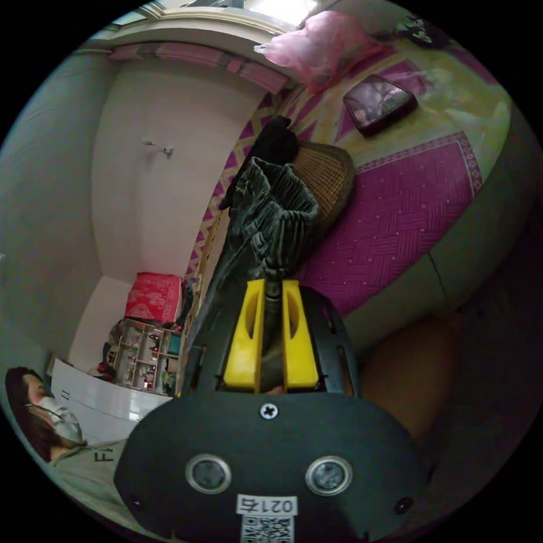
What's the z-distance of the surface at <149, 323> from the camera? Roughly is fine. Depth: 317 cm.
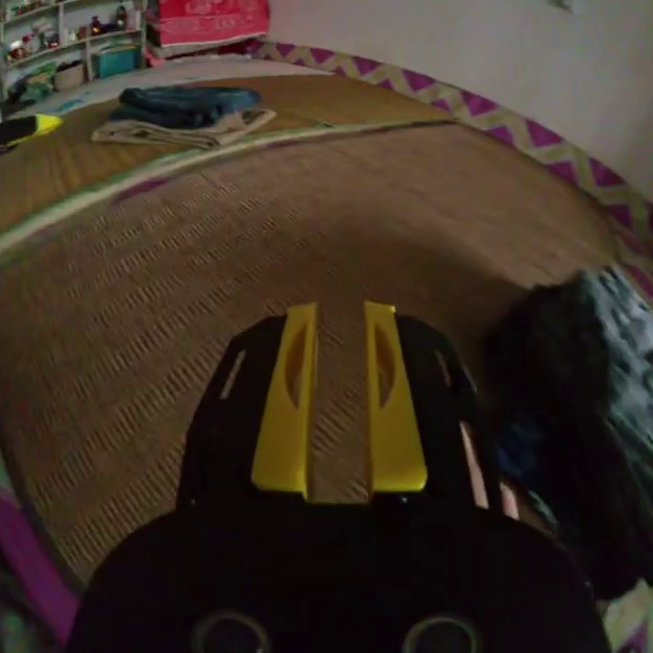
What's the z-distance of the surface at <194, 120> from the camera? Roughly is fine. Depth: 62 cm.
